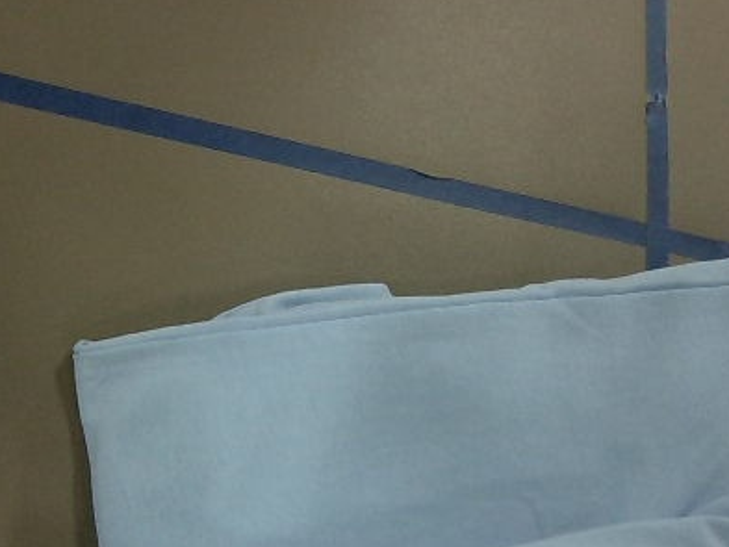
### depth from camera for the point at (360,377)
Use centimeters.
28.5 centimeters

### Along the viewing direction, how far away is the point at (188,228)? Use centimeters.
28.7 centimeters

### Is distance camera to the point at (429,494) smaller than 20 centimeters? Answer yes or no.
No

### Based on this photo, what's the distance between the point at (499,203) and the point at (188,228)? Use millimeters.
118 millimeters

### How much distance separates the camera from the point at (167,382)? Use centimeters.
26.5 centimeters

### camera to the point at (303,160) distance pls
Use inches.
12.1 inches

